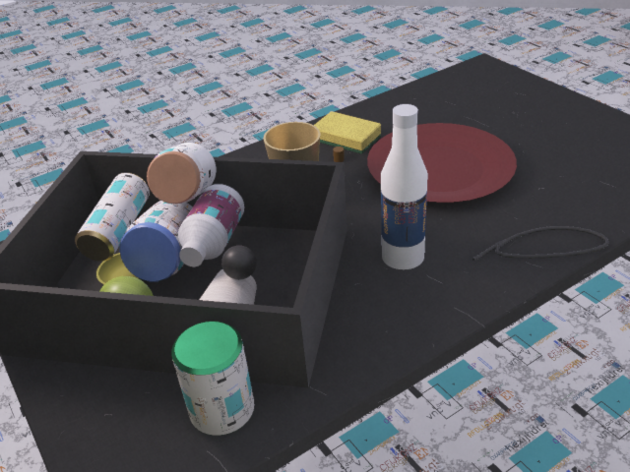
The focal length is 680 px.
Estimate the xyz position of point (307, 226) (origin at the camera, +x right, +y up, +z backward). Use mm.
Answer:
(-11, 14, -1024)

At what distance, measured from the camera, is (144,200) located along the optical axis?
96.3 centimetres

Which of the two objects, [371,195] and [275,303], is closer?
[275,303]

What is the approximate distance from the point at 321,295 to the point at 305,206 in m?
0.20

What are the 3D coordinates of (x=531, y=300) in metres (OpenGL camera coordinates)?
(0.281, -0.084, -0.890)

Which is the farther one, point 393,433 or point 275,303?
point 393,433

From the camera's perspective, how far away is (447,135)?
1198 millimetres

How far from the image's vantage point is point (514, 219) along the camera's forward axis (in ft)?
3.34

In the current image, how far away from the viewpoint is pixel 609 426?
5.819ft

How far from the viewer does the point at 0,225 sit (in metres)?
2.67

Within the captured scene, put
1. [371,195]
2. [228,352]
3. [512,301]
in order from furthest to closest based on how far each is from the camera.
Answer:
[371,195]
[512,301]
[228,352]

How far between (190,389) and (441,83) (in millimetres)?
906

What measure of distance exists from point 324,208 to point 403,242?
12.5 cm

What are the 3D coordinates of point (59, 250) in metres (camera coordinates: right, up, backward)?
(-0.362, -0.020, -0.972)

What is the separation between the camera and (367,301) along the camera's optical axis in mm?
905

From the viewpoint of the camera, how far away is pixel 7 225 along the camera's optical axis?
266.2 cm

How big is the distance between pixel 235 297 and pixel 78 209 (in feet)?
1.11

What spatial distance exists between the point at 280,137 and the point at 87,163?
0.966 feet

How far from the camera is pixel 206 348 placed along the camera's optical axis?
70.9cm

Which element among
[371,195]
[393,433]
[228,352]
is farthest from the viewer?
[393,433]

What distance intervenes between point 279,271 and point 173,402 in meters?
0.24

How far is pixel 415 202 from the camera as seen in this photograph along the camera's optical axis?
34.66 inches
